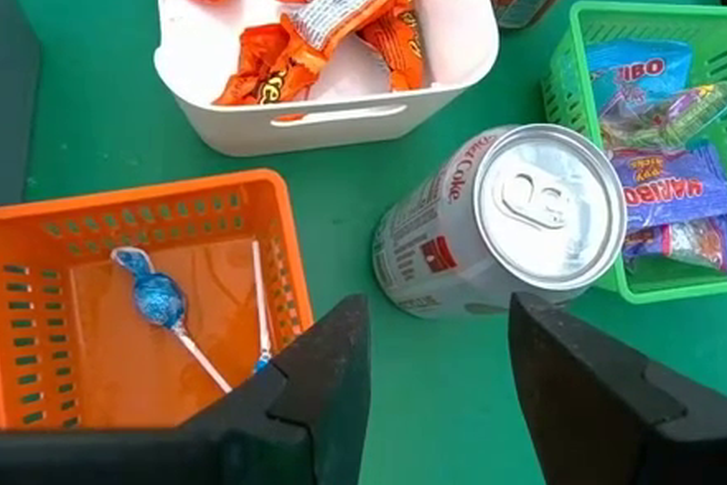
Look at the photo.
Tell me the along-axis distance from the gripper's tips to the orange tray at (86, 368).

It's 10.3 centimetres.

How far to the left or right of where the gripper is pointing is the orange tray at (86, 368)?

14.3 centimetres to the left, approximately.

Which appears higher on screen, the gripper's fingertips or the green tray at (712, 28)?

The green tray at (712, 28) is higher in the photo.

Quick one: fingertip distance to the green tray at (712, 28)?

28.8 centimetres from the fingertips.

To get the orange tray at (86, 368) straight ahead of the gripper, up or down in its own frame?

It's down.

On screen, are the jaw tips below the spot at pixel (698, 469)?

No.

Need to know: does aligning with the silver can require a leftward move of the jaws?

no

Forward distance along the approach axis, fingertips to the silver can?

5.8 centimetres in the pointing direction.

